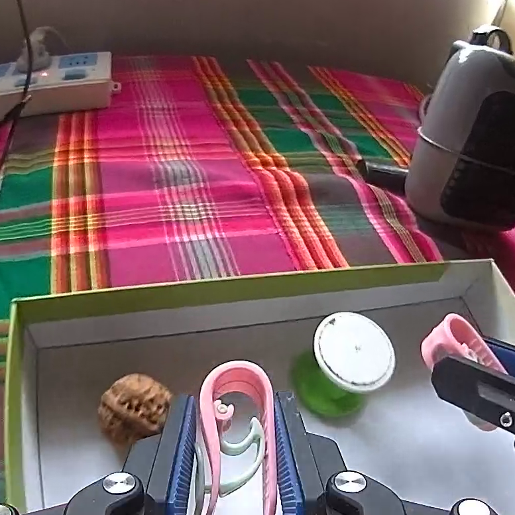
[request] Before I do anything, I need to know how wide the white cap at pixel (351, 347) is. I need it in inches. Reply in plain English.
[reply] The white cap at pixel (351, 347) is approximately 1.4 inches in width.
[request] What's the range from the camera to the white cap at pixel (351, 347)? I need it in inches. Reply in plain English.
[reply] In camera coordinates, the white cap at pixel (351, 347) has a depth of 6.0 inches.
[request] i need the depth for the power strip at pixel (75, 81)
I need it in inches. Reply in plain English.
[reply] The distance between the lens and the power strip at pixel (75, 81) is 10.7 inches.
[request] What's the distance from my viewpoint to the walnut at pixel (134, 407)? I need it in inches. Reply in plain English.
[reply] The range from the camera to the walnut at pixel (134, 407) is 5.2 inches.
